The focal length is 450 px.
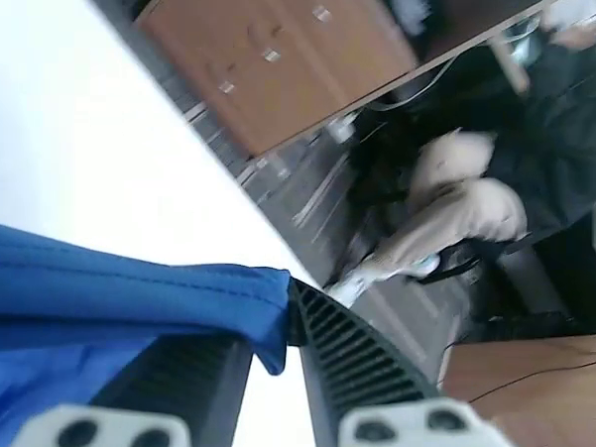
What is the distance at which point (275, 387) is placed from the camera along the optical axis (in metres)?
0.377

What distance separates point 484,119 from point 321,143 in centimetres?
53.7

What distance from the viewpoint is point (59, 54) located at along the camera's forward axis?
1.056ft

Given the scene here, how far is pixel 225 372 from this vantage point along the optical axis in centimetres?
9.5

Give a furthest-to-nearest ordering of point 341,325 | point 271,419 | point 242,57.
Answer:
point 242,57 → point 271,419 → point 341,325

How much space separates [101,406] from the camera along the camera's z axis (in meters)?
0.081

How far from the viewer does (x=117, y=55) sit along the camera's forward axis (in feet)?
1.161

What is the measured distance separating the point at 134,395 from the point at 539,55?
146.0 centimetres

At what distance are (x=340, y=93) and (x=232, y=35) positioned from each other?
12.01 inches

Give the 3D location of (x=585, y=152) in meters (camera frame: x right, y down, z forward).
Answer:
(0.803, -0.199, 1.239)

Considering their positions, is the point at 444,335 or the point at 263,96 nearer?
the point at 263,96

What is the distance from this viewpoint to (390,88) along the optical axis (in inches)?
39.62

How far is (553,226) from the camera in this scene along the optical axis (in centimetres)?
135.7

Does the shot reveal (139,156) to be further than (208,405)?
Yes

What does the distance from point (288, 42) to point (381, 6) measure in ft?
0.771

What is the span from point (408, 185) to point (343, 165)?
28.3 centimetres

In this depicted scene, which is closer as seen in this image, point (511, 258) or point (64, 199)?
point (64, 199)

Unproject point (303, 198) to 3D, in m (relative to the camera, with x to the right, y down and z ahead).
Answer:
(0.019, -0.080, 1.447)

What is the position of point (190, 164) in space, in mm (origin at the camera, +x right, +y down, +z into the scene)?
(-90, -50, 376)

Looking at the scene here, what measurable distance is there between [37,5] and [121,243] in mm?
179

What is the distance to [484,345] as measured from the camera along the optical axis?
1.730 m

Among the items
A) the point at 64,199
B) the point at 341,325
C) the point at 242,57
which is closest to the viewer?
the point at 341,325

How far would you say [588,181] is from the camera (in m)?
1.270
